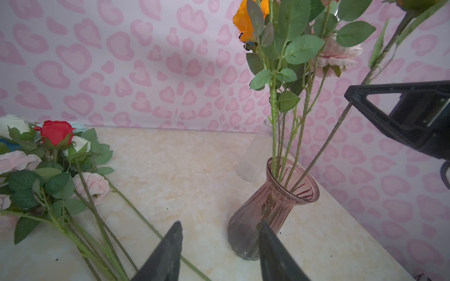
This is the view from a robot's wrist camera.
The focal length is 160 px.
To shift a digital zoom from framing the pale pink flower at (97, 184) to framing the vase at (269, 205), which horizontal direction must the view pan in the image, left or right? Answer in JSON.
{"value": "right"}
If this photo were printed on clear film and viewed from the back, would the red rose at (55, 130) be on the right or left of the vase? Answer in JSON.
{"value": "right"}
